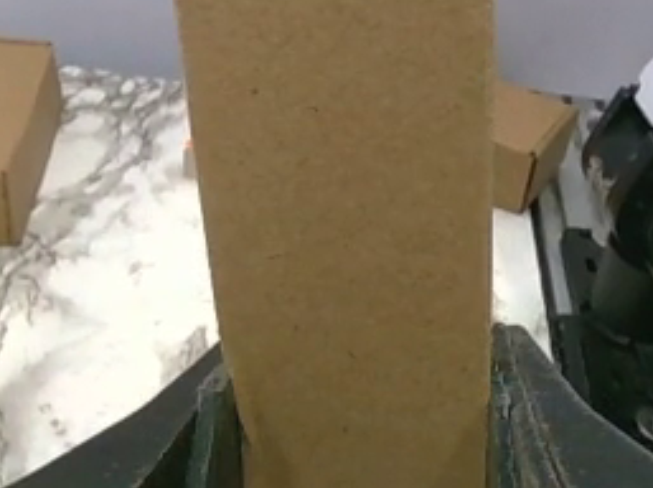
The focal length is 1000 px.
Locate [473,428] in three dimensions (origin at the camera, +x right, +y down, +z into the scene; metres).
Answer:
(0.017, 0.021, 0.115)

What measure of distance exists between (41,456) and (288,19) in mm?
440

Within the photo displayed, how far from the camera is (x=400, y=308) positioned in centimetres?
10.9

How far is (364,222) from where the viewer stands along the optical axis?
0.344 feet

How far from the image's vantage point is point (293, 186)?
0.103 m

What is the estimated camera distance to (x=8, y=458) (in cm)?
49.4

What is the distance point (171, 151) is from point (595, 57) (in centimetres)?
36.5

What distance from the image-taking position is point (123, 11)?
2.766ft

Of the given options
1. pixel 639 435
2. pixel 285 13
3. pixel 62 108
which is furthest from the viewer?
pixel 62 108

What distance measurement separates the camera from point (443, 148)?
100 mm

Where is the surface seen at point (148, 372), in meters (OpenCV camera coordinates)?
(-0.094, 0.069, 0.550)

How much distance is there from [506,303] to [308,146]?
21.35 inches

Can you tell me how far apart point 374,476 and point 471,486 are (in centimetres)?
1.2

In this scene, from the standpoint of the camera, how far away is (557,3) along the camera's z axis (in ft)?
2.637

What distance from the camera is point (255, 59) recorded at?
0.320 feet

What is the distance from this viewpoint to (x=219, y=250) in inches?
4.22

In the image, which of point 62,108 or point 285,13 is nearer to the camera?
point 285,13

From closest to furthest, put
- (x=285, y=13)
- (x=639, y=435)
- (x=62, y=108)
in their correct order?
(x=285, y=13) < (x=639, y=435) < (x=62, y=108)

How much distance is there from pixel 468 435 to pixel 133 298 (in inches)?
19.70

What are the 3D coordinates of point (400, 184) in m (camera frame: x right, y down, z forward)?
(0.008, -0.006, 0.102)

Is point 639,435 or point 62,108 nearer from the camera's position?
point 639,435

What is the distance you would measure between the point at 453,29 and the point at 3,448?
453 millimetres
